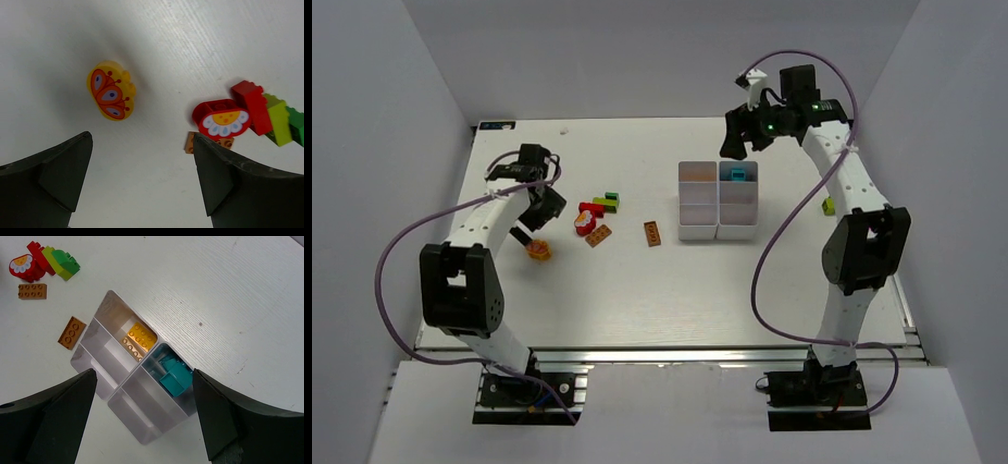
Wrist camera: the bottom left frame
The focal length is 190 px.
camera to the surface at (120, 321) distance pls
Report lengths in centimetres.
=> 34.9 centimetres.
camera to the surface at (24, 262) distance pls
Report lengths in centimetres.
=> 38.0 centimetres.
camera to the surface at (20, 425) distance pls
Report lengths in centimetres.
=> 6.4 centimetres.
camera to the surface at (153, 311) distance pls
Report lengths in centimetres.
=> 36.6 centimetres.
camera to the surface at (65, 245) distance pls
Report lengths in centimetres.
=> 40.0 centimetres.
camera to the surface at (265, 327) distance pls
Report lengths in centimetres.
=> 33.1 centimetres.
